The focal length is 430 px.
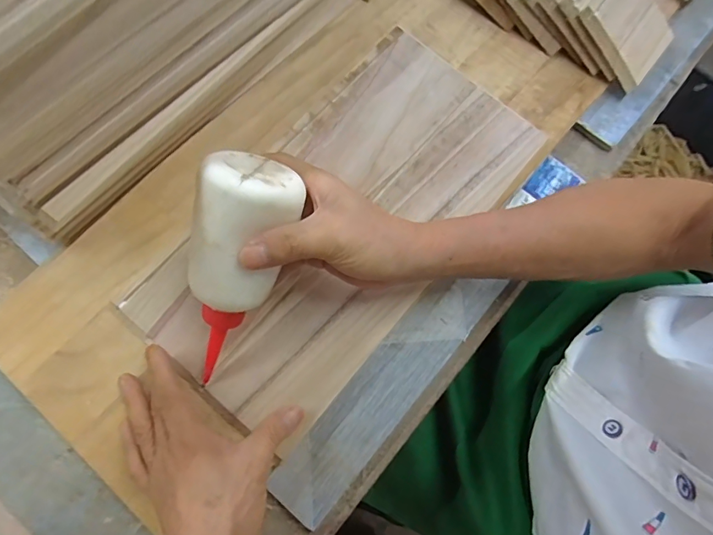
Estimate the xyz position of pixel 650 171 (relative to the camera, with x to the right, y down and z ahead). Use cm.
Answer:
(79.3, -25.9, 116.9)

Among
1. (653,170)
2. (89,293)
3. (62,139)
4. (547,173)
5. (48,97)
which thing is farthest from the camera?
(653,170)

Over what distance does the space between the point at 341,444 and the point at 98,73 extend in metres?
0.319

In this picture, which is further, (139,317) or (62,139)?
(139,317)

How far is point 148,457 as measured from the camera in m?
0.311

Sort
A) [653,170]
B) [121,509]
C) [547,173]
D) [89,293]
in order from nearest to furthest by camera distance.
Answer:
[121,509]
[89,293]
[547,173]
[653,170]

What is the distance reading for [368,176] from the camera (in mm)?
396

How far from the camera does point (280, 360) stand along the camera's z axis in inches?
13.71

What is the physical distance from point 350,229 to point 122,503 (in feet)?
0.887

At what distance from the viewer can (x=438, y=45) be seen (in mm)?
453

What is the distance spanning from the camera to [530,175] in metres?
0.425

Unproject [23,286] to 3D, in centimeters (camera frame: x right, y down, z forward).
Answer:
(-27.3, 1.6, 35.6)

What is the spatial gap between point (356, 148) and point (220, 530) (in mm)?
316

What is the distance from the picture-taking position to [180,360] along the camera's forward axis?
343mm

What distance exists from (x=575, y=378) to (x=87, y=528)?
14.87 inches

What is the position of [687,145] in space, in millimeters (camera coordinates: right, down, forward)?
(907, -336, 1189)

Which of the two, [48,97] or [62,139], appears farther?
[62,139]

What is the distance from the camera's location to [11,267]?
1.252 feet

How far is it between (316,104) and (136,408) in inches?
11.91

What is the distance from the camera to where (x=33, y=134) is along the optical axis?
0.274 meters

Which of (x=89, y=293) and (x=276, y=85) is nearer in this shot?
(x=89, y=293)

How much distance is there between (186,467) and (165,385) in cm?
6.0

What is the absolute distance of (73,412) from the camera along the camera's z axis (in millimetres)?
336
